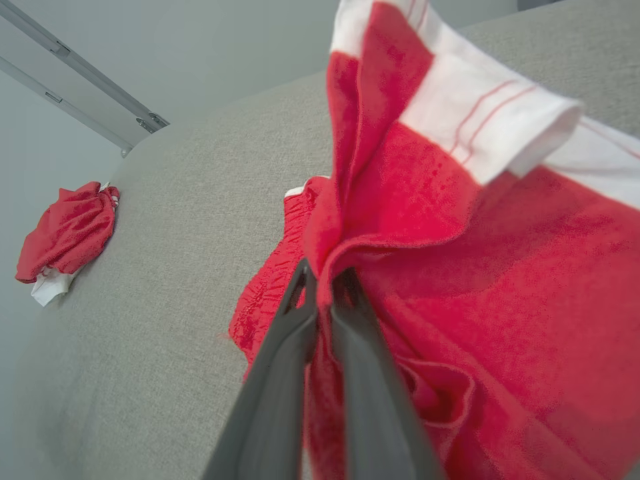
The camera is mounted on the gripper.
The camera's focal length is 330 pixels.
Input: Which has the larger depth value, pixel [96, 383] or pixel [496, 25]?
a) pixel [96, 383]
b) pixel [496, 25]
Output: a)
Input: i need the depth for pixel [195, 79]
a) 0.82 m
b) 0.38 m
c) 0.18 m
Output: a)
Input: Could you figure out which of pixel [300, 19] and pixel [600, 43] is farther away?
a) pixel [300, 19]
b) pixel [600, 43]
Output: a)
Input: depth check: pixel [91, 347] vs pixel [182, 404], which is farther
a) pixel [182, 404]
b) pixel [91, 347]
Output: b)
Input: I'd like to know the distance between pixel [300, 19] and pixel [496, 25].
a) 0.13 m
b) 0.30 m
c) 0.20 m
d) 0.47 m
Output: d)
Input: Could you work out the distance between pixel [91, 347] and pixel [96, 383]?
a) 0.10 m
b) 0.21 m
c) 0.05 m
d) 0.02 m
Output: c)
